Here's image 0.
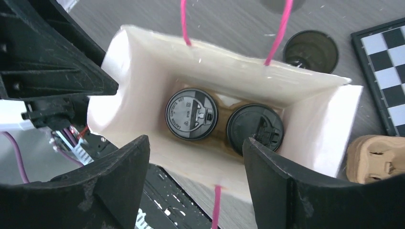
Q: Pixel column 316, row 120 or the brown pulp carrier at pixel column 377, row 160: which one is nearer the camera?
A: pixel column 316, row 120
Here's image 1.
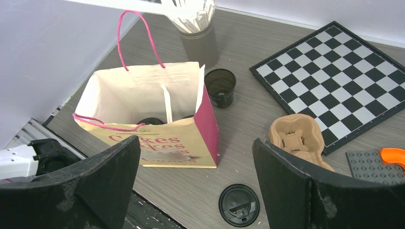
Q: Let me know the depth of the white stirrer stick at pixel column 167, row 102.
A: about 0.438 metres
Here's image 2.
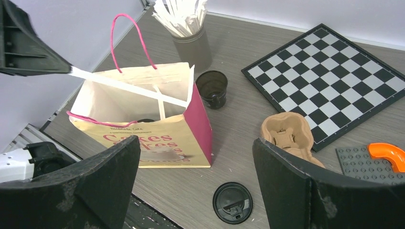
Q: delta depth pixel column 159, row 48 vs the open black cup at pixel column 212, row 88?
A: about 0.182 metres
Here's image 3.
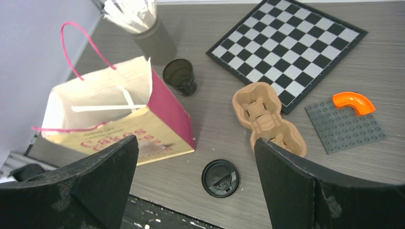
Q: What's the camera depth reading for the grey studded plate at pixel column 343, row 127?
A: about 0.488 metres
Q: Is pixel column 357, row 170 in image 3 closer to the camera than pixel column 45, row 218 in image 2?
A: no
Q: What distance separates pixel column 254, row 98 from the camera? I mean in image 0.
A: about 0.354 metres
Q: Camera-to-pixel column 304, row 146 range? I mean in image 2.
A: about 0.469 metres
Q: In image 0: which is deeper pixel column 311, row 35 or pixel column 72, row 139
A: pixel column 72, row 139
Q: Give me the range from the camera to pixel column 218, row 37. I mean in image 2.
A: about 0.761 metres
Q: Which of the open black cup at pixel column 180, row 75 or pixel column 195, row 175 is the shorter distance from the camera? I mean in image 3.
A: pixel column 195, row 175
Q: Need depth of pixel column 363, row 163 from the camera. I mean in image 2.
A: about 0.468 metres
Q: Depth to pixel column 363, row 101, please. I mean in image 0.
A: about 0.409 metres
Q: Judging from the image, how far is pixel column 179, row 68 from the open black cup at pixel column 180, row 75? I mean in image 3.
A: about 0.032 metres
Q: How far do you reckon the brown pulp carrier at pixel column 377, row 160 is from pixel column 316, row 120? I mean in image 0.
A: about 0.280 metres
